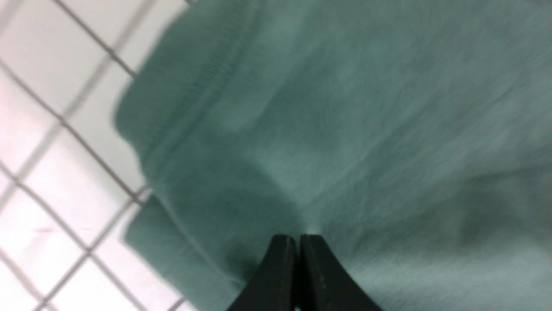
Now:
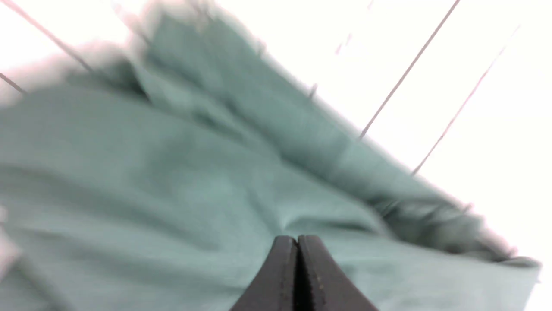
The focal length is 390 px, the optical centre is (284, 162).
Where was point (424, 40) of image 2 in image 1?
out of view
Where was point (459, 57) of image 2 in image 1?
out of view
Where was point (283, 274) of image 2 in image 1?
on the gripper
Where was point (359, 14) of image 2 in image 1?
out of view
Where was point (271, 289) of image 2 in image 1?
on the gripper
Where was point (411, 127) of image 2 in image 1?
out of view
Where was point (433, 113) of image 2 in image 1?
out of view
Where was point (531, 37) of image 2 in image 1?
out of view
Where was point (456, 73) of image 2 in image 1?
out of view
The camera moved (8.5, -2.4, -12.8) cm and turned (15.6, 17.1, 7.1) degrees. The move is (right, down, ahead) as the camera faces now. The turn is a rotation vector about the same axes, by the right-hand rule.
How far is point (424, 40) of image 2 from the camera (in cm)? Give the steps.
In image 1: out of view, so can't triangulate
Depth ≈ 31.5 cm
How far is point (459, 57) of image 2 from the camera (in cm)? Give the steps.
In image 1: out of view, so can't triangulate
Depth ≈ 31.5 cm
